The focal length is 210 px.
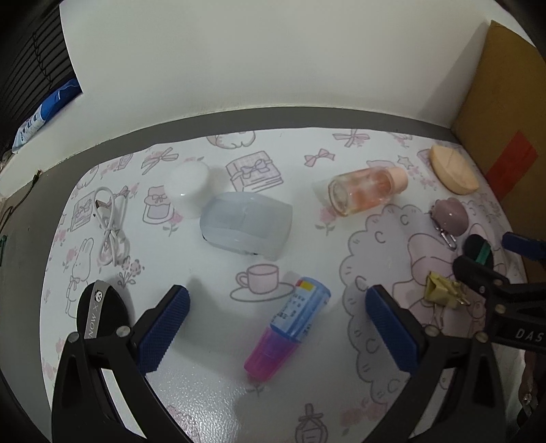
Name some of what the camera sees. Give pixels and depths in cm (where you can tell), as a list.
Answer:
- pink bottle (369, 187): 12.3 cm
- white cap (187, 182): 12.1 cm
- clear plastic case (247, 230)
- patterned mat (212, 391): 8.2 cm
- white cable (111, 226)

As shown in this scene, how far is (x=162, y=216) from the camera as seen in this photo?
13.8 centimetres

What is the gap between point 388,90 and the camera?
19.0cm

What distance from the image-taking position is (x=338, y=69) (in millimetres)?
172

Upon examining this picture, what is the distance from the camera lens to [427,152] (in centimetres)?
18.2

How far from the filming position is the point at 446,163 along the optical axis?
0.15 meters

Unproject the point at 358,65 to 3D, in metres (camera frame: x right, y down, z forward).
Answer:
(0.087, -0.173, 0.166)

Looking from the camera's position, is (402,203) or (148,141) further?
(148,141)

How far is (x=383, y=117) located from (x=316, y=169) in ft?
0.47

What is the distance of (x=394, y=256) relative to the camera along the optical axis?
4.82 inches

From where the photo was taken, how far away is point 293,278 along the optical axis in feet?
0.38

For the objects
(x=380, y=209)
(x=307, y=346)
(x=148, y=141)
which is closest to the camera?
(x=307, y=346)

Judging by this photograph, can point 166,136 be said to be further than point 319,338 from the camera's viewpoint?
Yes

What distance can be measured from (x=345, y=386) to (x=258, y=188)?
0.14 metres

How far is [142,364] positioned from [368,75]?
11.67 inches

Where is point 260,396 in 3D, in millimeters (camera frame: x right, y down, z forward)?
(-9, 90, 83)

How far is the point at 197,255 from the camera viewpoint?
12.3cm

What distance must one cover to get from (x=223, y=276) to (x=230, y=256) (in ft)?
0.04
